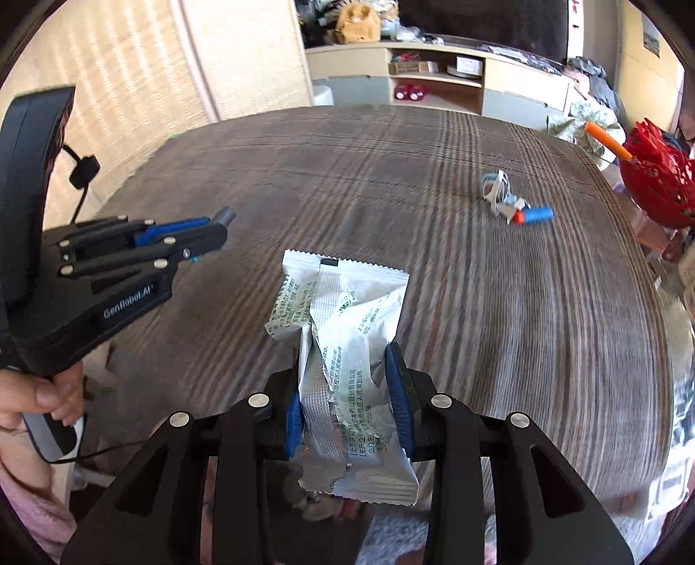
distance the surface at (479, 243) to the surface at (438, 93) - 1556 mm
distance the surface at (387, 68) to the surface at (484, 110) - 549 mm
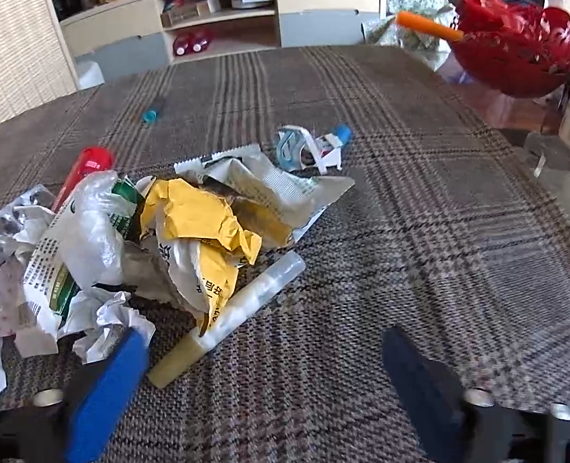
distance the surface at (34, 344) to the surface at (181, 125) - 245 mm
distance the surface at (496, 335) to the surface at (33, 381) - 267 mm
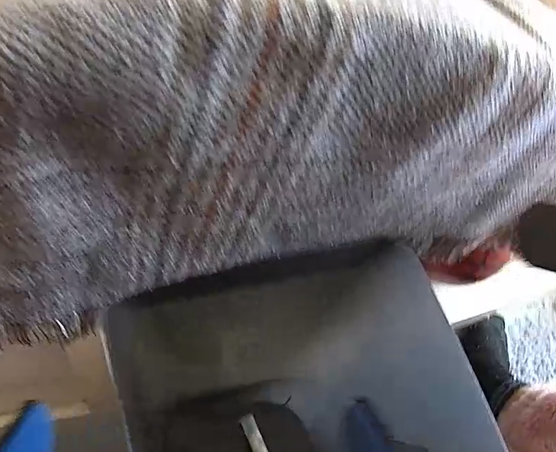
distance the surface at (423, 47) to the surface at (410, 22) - 10 mm
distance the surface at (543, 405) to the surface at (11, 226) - 396 mm
